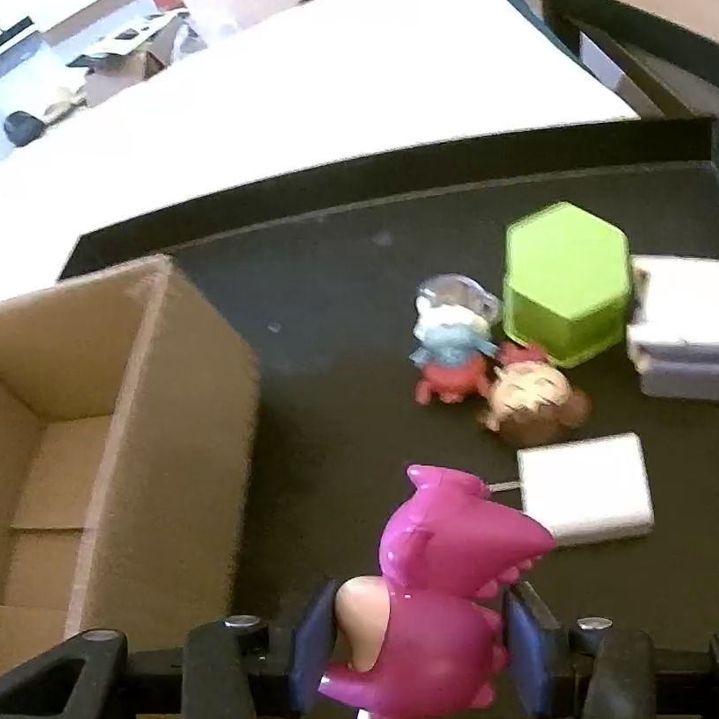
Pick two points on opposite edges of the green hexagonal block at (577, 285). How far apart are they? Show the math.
Actual span: about 4.7 cm
Edges: (505, 281), (630, 288)
Span in pixels = sqrt((630 - 505)^2 + (288 - 281)^2) = 125 px
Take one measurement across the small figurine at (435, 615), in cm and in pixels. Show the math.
Actual span: about 3.1 cm
Edges: (348, 582), (499, 639)
Span in pixels = sqrt((499 - 348)^2 + (639 - 582)^2) = 161 px
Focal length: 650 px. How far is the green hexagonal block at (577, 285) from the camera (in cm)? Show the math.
Depth = focal length * actual span / span in pixels = 650 * 4.7 / 125 = 24.4 cm
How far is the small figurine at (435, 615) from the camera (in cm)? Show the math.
Depth = focal length * actual span / span in pixels = 650 * 3.1 / 161 = 12.5 cm
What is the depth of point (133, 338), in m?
0.262
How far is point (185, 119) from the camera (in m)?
0.468
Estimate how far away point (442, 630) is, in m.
0.118
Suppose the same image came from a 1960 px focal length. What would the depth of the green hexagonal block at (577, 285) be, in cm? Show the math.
Depth = focal length * actual span / span in pixels = 1960 * 4.7 / 125 = 73.7 cm
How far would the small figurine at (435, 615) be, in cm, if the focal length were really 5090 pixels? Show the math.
Depth = focal length * actual span / span in pixels = 5090 * 3.1 / 161 = 98.0 cm
